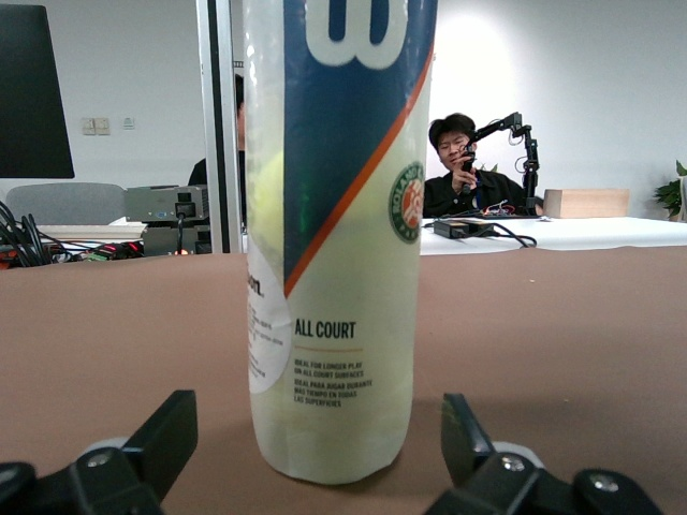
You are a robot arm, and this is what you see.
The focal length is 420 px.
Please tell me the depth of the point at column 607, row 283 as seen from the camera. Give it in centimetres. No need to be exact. 48 cm or so.
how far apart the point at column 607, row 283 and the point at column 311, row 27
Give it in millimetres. About 482 mm.
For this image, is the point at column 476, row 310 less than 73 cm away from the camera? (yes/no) yes
